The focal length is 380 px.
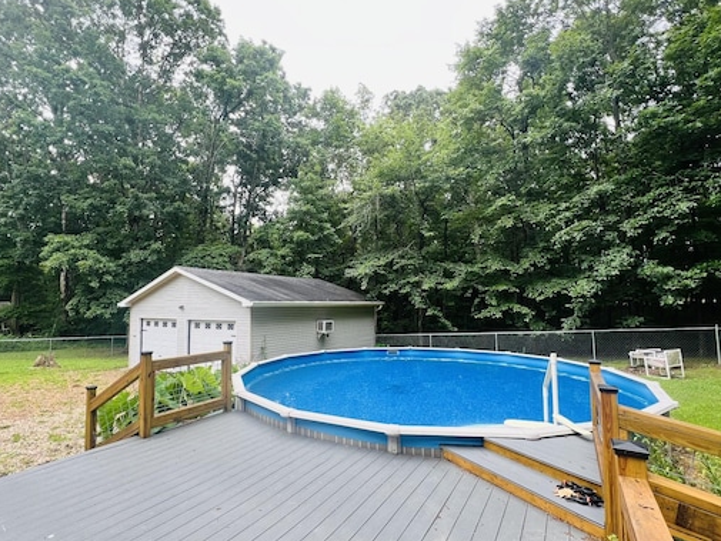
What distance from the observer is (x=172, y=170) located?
58.4 feet

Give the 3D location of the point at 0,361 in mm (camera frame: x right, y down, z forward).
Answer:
(-11957, 3032, 11780)

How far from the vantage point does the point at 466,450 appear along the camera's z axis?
375 centimetres

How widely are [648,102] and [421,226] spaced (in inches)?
306

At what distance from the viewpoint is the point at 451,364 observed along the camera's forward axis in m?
11.6

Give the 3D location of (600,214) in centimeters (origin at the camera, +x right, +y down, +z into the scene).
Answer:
(735, -171, 1235)

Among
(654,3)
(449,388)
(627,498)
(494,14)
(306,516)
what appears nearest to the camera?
(627,498)

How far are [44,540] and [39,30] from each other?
22143 mm

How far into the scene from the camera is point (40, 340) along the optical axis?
43.3 feet

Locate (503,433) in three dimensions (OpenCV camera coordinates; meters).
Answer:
(1.41, 1.63, 3.89)

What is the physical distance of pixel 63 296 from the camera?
16.6m

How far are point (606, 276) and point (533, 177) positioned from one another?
4452 millimetres

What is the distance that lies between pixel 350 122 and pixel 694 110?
46.9 feet

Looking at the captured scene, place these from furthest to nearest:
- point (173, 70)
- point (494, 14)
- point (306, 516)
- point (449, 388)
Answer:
point (173, 70) → point (494, 14) → point (449, 388) → point (306, 516)

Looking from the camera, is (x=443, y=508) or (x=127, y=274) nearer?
(x=443, y=508)

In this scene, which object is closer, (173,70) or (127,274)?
(127,274)

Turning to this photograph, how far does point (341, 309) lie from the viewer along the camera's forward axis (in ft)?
45.9

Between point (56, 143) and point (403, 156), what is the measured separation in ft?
48.0

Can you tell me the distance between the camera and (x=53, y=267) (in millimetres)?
13876

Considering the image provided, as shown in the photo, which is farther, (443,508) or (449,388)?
(449,388)

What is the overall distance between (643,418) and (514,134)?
13.8 metres

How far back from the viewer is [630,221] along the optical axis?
1131 cm

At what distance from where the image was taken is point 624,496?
4.59 ft
